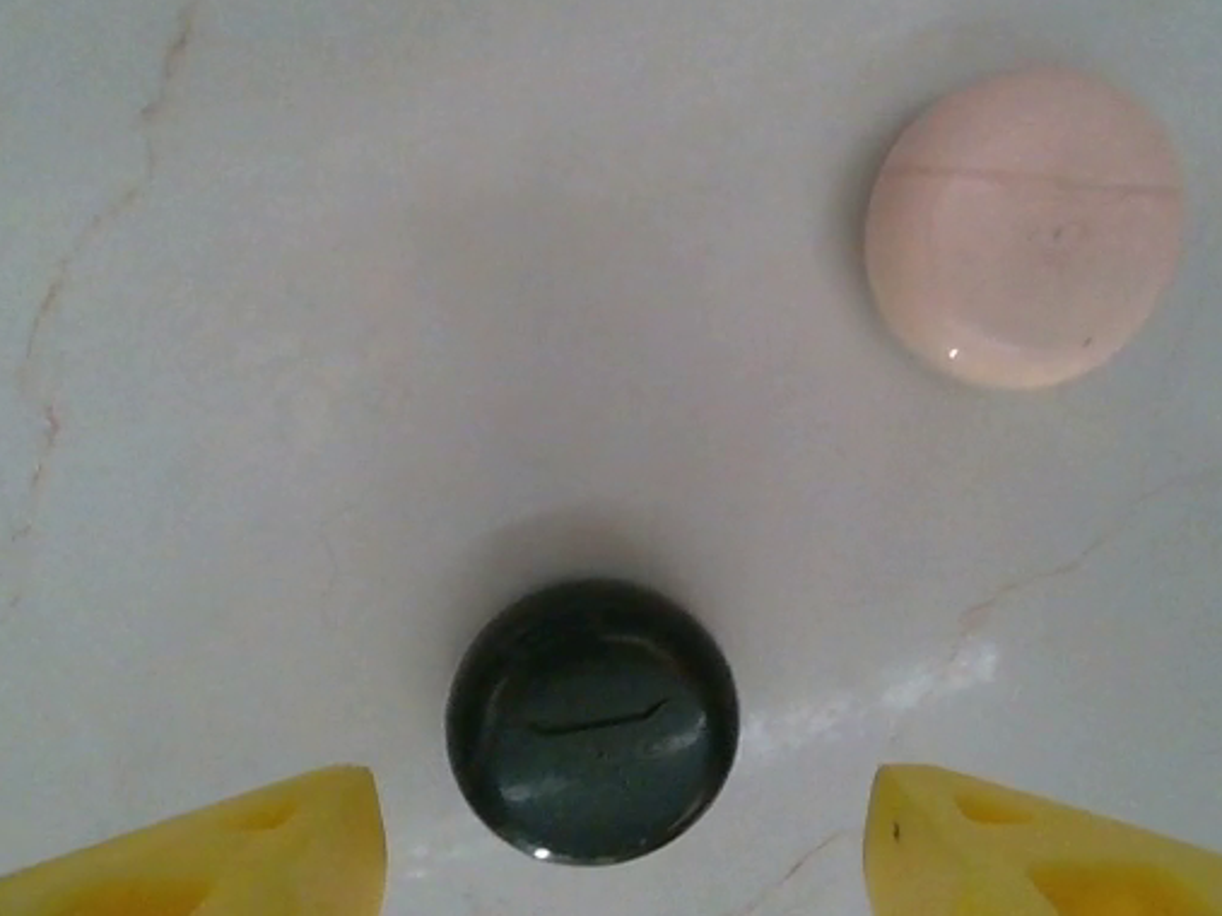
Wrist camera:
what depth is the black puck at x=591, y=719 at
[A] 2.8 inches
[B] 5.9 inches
B
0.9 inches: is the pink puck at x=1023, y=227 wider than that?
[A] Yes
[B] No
A
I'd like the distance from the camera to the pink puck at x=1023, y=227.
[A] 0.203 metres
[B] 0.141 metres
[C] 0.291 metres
B
